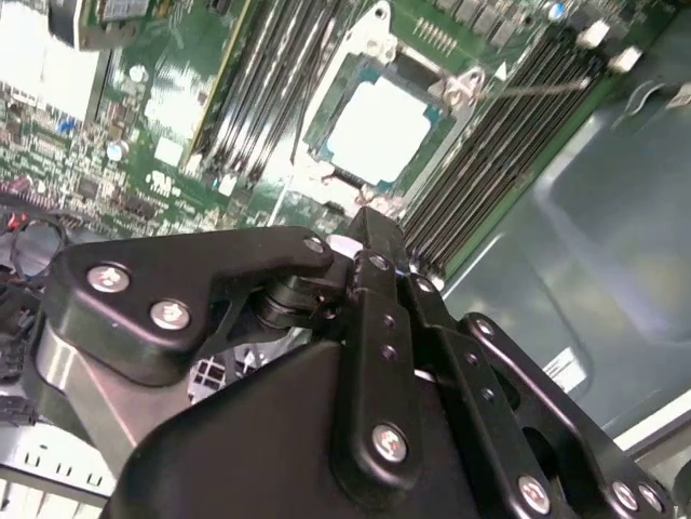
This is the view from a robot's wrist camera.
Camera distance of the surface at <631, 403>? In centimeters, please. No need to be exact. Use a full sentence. The z-distance from the camera to the surface at <631, 403> is 13 centimeters.
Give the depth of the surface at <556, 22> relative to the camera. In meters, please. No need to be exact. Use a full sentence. The range from the camera to the surface at <556, 22> is 0.19 meters.
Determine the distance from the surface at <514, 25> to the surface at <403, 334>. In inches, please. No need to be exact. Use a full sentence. The estimated distance from the surface at <403, 334> to the surface at <514, 25> is 7 inches.
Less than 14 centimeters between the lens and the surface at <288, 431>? Yep
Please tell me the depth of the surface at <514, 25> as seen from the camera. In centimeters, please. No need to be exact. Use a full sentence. Along the camera's viewing axis, the surface at <514, 25> is 20 centimeters out.
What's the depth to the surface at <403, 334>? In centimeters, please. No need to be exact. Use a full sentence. In camera coordinates, the surface at <403, 334> has a depth of 9 centimeters.
